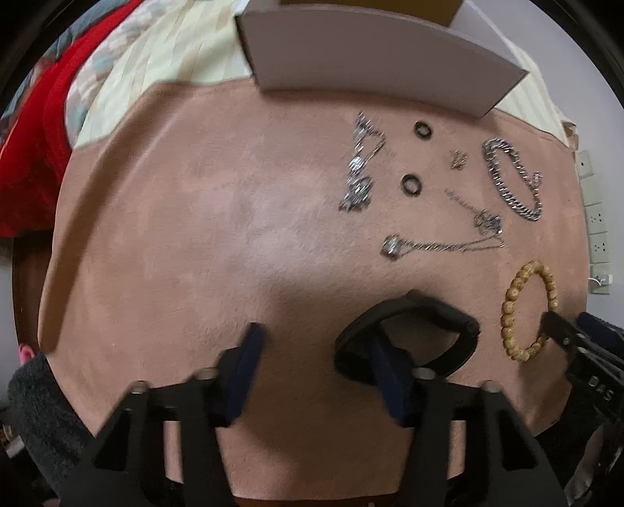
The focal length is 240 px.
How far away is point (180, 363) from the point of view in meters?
0.12

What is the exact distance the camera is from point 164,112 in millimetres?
120

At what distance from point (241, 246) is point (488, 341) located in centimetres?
16.2

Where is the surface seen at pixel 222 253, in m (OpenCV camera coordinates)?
(-0.049, -0.006, 0.121)

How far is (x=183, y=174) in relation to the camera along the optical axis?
4.88 inches

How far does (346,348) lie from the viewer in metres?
0.12

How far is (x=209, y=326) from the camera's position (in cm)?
11.8

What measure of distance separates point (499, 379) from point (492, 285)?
0.231 feet

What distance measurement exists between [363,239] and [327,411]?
9.7 cm

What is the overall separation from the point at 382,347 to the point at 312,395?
50 millimetres

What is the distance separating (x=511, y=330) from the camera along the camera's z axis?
0.387 ft

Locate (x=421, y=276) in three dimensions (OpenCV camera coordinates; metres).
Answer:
(0.058, 0.007, 0.121)

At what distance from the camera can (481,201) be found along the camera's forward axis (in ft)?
0.41

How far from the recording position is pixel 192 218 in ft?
0.40
